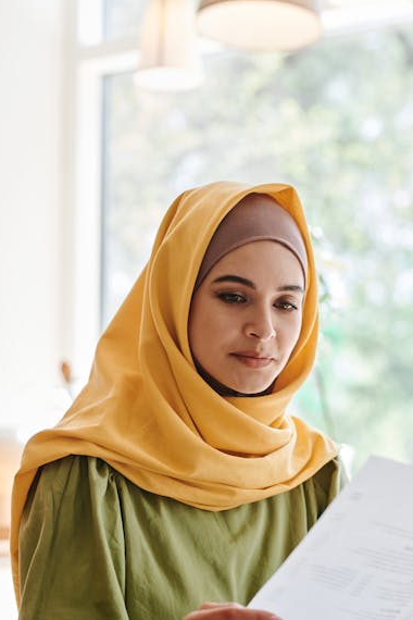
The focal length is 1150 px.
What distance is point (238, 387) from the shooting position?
62.8 inches

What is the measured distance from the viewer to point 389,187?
331 cm

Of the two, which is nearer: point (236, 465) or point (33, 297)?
point (236, 465)

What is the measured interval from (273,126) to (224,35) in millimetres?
1163

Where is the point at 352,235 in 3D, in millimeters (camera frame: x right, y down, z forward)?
(424, -216, 3332)

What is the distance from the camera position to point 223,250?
1610 millimetres

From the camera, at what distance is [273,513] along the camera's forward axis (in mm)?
1667

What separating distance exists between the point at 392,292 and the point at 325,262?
0.56 meters

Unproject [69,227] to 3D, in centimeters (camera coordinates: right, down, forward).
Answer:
(-44, -26, 373)

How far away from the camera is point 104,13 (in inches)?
154

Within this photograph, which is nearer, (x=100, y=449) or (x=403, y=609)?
(x=403, y=609)

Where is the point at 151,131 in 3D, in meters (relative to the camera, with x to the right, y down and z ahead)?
(-0.18, -0.58, 3.76)

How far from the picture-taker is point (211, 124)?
12.0ft

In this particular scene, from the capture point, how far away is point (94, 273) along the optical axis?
149 inches

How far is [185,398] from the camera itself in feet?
5.27

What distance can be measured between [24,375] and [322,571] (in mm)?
2497

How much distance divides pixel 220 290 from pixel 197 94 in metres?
2.19

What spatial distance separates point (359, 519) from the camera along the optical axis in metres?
1.08

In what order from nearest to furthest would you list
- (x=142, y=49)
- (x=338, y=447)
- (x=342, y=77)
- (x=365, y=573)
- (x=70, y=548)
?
1. (x=365, y=573)
2. (x=70, y=548)
3. (x=338, y=447)
4. (x=142, y=49)
5. (x=342, y=77)

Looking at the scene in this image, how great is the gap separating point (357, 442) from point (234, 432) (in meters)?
1.79

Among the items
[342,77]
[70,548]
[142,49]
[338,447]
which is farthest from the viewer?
[342,77]

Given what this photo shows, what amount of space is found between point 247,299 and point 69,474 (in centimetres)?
34

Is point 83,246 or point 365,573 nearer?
point 365,573
